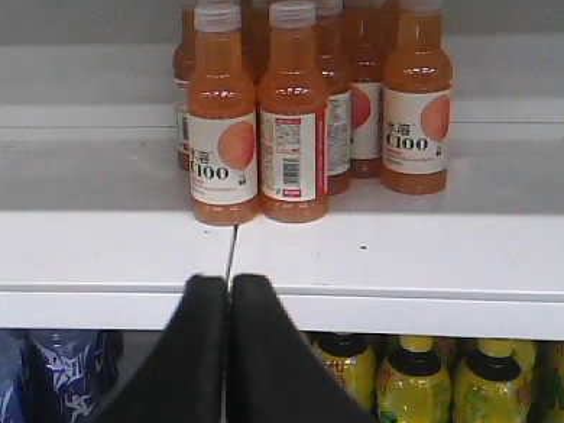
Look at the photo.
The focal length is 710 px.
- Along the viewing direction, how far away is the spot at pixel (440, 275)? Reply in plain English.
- 58.3 centimeters, roughly.
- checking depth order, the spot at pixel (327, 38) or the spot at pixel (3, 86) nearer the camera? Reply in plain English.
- the spot at pixel (327, 38)
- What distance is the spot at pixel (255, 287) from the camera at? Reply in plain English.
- The spot at pixel (255, 287) sits about 11.2 centimeters away.
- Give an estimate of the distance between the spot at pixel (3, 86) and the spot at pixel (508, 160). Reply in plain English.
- Approximately 59.8 centimeters.
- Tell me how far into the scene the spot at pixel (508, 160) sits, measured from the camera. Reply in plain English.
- Somewhere near 79.7 centimeters.
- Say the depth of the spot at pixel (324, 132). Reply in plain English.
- That's 64.1 centimeters.
